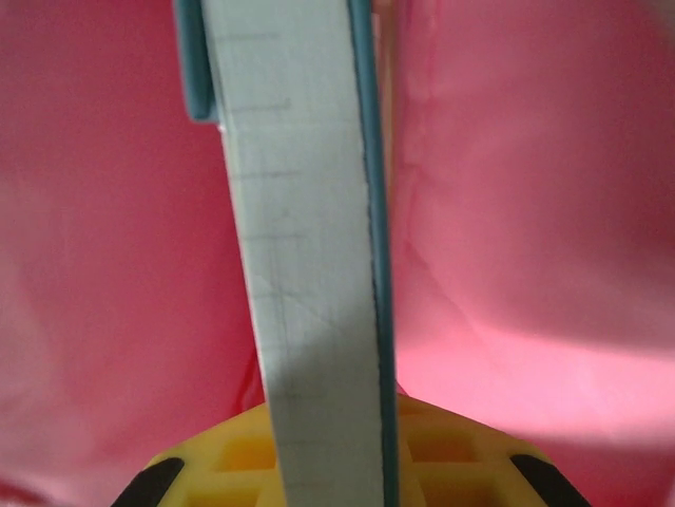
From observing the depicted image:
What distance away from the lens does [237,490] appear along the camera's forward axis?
0.058m

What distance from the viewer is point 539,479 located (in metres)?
0.056

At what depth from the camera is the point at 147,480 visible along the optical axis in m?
0.058

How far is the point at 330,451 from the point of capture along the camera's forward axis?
5.2cm

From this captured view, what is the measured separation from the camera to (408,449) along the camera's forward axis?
6.5cm

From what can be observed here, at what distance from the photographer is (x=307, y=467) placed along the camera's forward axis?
0.170ft

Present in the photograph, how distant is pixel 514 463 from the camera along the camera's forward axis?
0.060 m

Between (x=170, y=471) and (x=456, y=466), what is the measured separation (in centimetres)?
4.2

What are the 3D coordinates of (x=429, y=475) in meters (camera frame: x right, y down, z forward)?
(0.013, 0.032, 0.058)

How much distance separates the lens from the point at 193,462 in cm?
6.2

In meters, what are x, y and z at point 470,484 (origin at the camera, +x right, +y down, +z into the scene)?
(0.019, 0.033, 0.058)
